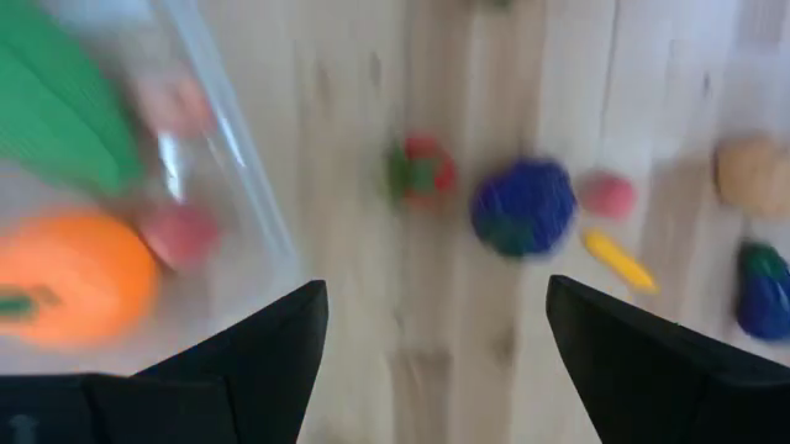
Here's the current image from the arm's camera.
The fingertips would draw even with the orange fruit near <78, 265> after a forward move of 0.026 m.
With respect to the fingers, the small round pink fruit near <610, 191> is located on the right.
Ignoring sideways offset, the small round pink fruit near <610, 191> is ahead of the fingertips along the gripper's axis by 0.124 m.
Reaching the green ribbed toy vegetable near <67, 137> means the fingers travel 0.121 m to the left, 0.038 m up and 0.038 m forward.
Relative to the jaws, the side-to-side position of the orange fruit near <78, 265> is 0.121 m to the left.
